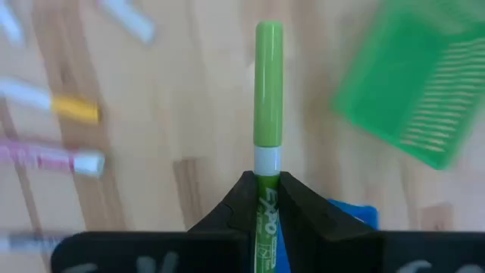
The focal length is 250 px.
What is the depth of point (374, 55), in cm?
24.4
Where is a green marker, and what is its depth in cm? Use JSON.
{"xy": [268, 73], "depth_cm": 9.2}
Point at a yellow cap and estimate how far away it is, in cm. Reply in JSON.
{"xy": [71, 107], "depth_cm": 20.8}
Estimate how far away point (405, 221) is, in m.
0.28
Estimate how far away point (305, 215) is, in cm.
6.8
